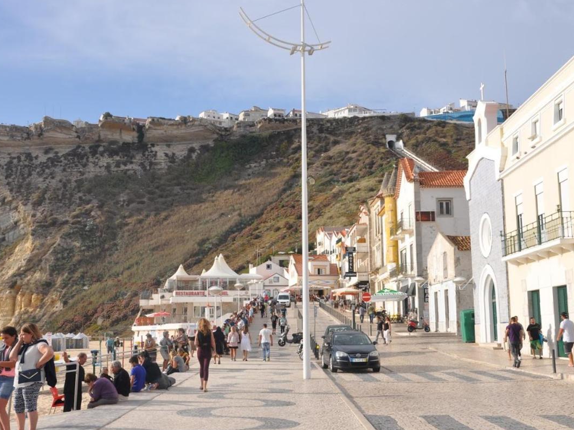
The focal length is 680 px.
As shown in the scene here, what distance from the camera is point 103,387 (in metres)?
13.3

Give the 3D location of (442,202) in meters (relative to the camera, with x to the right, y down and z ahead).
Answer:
(10.14, -0.83, 44.38)

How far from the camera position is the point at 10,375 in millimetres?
9559

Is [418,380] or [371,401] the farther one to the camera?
[418,380]

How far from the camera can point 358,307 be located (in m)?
52.6

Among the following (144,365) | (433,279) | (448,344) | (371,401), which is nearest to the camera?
(371,401)

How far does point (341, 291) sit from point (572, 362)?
3505 cm

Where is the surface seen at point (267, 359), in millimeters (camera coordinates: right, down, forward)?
(-773, 5746, 27170)

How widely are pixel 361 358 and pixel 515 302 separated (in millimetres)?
8698

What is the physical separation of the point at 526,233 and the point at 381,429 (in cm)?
1710

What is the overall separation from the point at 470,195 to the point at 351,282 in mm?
36986

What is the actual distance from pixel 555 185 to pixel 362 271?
4385 centimetres

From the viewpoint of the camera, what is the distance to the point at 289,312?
181 feet

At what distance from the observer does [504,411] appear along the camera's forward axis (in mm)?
11558

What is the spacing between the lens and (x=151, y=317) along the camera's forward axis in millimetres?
58132

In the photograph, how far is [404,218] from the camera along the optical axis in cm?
4672

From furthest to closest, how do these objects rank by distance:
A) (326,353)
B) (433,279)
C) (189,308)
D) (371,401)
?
1. (189,308)
2. (433,279)
3. (326,353)
4. (371,401)

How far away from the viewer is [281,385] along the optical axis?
652 inches

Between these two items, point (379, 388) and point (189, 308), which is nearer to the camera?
point (379, 388)

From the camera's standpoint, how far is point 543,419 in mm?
10503

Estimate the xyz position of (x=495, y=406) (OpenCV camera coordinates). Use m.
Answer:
(3.76, 3.46, 12.21)

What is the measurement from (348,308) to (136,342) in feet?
65.7
